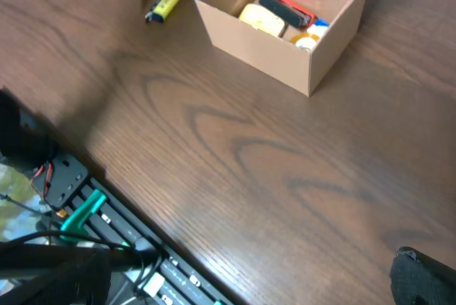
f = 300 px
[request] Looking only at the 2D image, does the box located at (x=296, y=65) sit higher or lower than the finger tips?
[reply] higher
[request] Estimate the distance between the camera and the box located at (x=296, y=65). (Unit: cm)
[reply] 39.6
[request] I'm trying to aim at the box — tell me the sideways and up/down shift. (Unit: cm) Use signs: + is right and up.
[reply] (6.5, 2.6)
